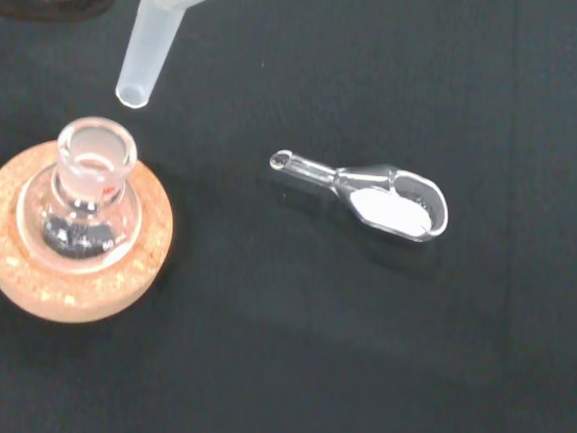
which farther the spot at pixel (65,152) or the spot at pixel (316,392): The spot at pixel (316,392).
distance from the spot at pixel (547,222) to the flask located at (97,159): 29.7 centimeters.
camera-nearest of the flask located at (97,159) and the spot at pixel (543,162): The flask located at (97,159).
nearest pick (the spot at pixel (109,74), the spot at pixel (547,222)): The spot at pixel (109,74).
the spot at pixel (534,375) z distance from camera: 36.5 centimeters.
